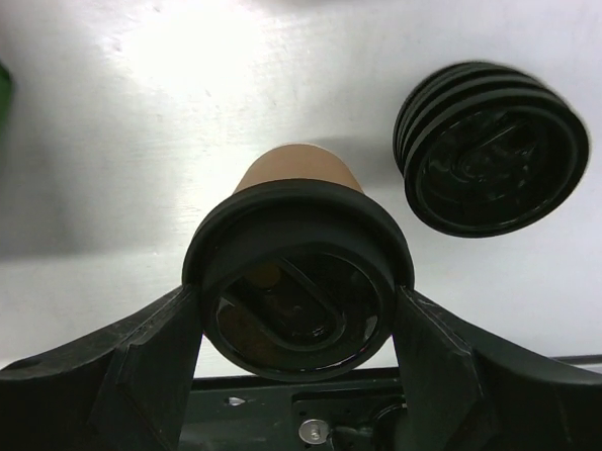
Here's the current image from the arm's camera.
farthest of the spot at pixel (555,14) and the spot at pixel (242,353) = spot at pixel (555,14)
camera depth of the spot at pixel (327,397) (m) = 0.356
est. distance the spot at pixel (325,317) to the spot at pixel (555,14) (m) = 0.241
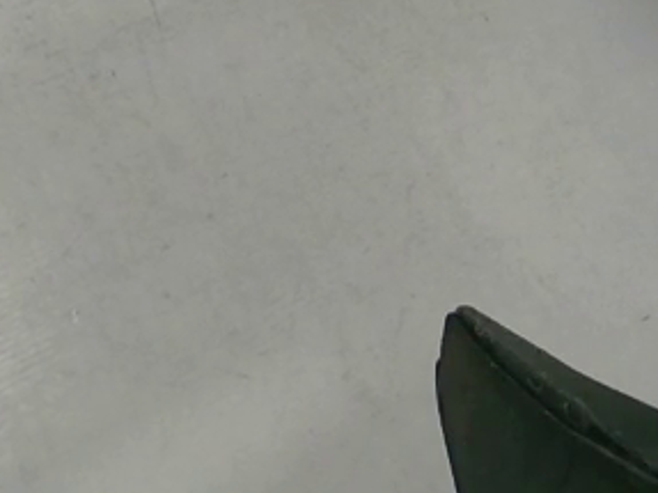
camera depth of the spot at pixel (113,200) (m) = 0.369
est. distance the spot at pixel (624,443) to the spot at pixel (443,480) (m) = 0.311
